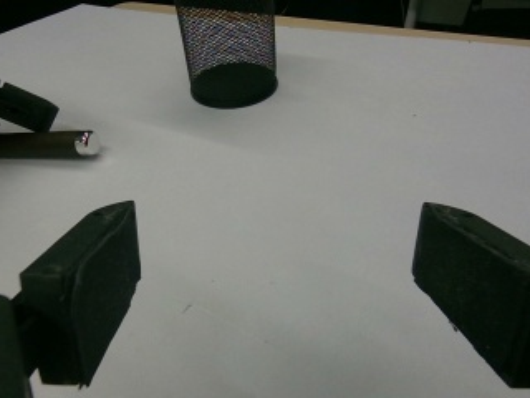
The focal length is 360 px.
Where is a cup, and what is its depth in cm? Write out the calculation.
Pixel: (226, 50)
Edge pixels: (186, 55), (275, 52)
Size in pixels = √((275 − 186)² + (55 − 52)²) = 89 px
Physical size ≈ 7.6 cm
Distance from the camera = focal length × physical size / size in pixels = 360 × 7.6 / 89 = 30.7 cm
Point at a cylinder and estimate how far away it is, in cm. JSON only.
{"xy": [19, 145], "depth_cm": 27.9}
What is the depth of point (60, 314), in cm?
6.4
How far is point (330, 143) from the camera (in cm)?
26.7
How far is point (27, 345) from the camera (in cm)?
6.2
